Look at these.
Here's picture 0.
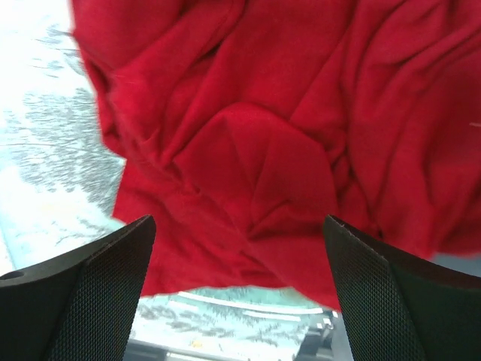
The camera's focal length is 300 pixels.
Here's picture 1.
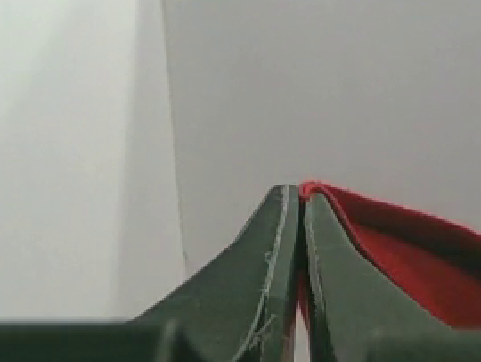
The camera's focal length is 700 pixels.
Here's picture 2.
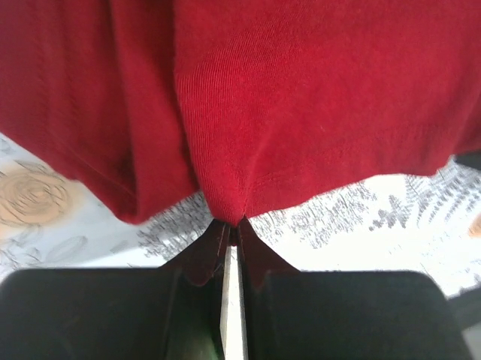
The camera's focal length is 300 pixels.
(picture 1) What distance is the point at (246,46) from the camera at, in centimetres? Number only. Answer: 79.8
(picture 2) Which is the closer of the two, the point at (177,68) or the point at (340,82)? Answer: point at (177,68)
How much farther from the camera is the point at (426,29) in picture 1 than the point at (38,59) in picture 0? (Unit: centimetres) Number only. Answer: 55.6
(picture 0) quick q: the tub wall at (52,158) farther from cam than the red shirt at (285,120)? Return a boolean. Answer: true
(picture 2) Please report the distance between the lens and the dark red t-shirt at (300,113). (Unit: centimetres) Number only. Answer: 12.8
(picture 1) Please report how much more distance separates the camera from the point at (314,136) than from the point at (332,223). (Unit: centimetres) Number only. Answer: 67.4
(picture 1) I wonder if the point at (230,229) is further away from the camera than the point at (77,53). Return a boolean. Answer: true
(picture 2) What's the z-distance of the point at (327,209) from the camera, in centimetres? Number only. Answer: 17.6
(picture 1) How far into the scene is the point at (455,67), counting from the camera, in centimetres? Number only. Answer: 73.6
